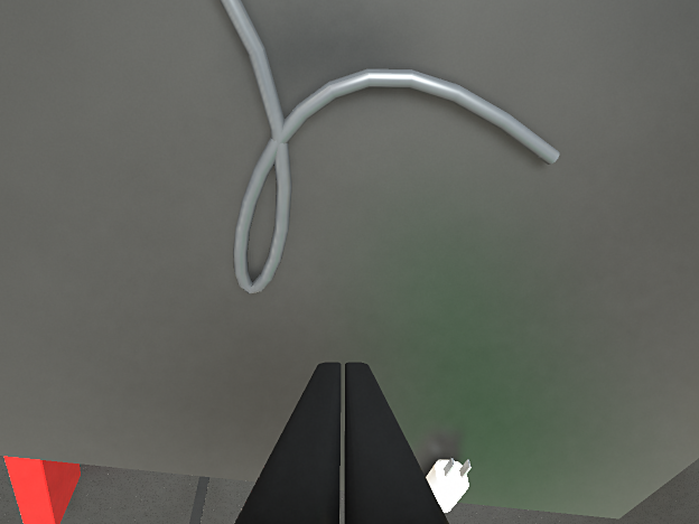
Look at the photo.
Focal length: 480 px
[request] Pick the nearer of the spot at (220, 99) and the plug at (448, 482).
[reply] The spot at (220, 99).
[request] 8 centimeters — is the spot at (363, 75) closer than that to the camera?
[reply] No.
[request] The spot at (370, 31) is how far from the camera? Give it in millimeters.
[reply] 177 millimeters.
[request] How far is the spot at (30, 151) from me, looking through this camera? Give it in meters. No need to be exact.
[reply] 0.20 meters.
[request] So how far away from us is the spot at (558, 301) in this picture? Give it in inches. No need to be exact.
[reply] 10 inches.
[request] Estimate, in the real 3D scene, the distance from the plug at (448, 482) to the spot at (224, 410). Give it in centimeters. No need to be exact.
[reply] 17 centimeters.
